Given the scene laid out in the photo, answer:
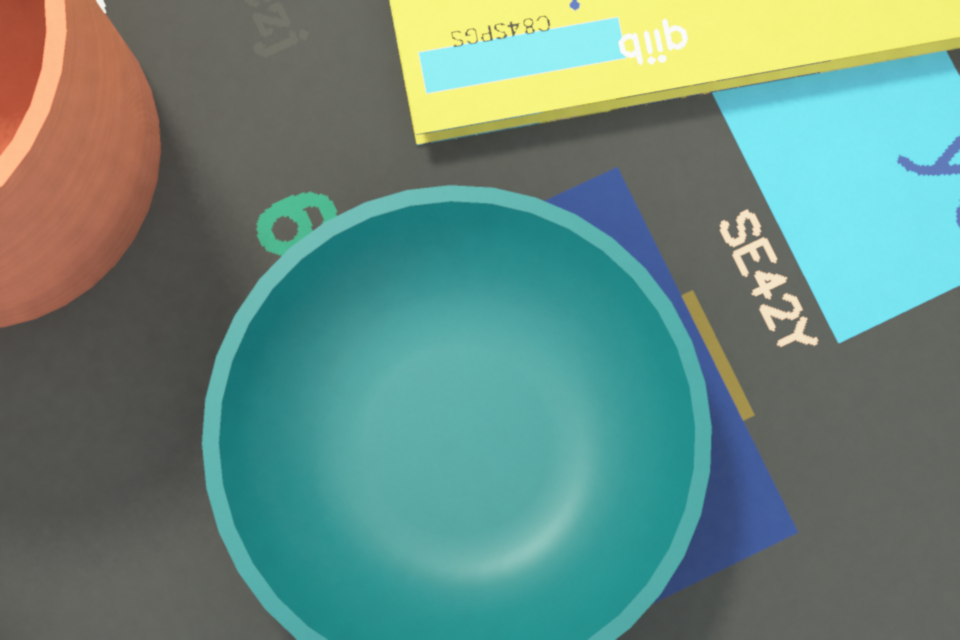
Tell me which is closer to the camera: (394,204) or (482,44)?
(394,204)

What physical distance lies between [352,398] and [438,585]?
0.040 m

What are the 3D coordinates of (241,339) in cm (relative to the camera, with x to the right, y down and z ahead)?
(-4.4, 0.4, 27.2)

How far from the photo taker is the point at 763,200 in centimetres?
30.4

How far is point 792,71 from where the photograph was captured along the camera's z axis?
306 mm

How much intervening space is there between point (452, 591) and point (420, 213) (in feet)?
0.240

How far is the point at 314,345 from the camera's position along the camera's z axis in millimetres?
288

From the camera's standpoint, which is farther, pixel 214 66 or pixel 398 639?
pixel 214 66

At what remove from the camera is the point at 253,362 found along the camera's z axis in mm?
277

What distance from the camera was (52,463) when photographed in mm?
294

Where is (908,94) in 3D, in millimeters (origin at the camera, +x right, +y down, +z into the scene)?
(89, -47, 307)

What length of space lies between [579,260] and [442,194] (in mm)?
29

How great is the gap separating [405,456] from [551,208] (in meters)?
0.057

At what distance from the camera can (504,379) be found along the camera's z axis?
0.294m

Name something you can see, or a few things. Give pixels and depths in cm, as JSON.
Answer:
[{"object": "bowl", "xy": [456, 426], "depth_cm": 29.3}]

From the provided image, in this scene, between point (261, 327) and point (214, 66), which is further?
point (214, 66)

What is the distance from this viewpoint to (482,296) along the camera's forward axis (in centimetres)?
29.4

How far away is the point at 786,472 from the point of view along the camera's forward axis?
297mm
